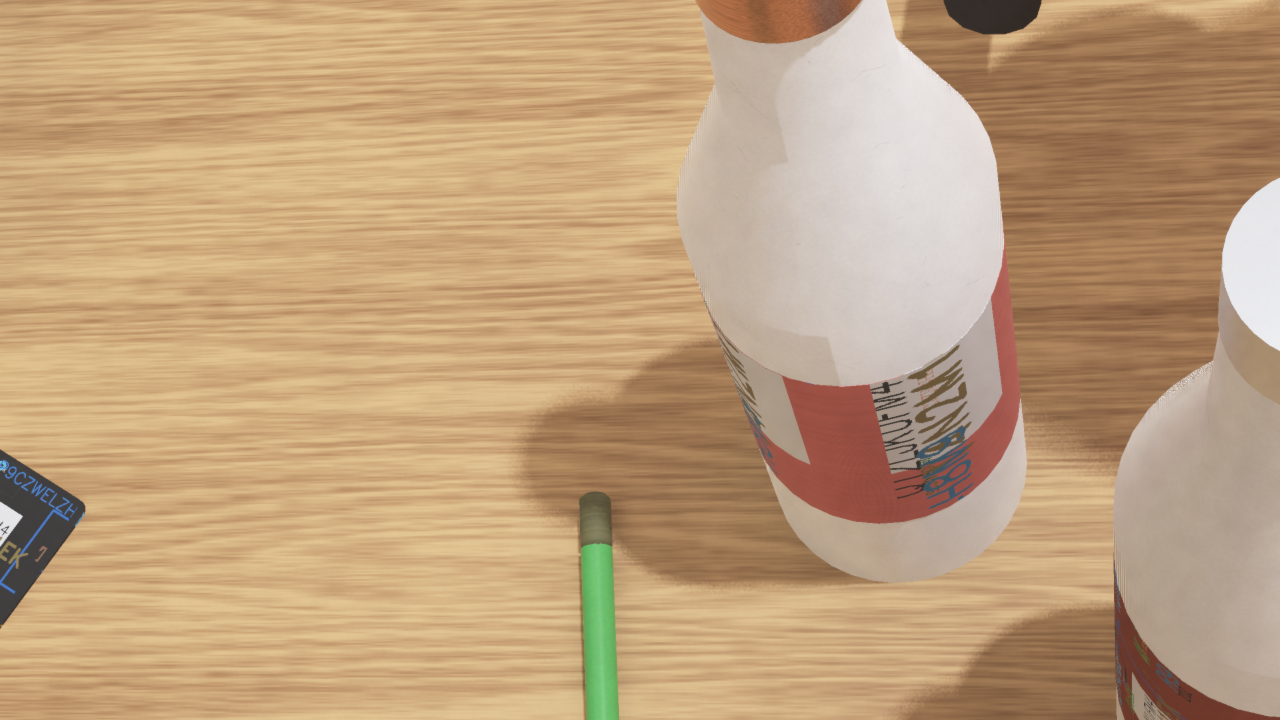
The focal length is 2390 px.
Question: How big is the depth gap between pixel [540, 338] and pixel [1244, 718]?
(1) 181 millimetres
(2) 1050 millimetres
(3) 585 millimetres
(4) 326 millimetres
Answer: (1) 181 millimetres

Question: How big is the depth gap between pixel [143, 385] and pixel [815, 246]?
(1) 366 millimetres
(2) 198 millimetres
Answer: (2) 198 millimetres

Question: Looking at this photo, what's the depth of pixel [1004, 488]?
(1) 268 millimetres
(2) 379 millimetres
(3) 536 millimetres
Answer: (3) 536 millimetres

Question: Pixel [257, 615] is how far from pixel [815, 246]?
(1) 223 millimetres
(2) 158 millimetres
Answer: (1) 223 millimetres

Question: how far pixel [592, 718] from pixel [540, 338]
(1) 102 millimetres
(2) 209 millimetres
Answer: (1) 102 millimetres

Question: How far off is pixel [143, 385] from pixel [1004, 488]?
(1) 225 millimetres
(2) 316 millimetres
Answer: (1) 225 millimetres

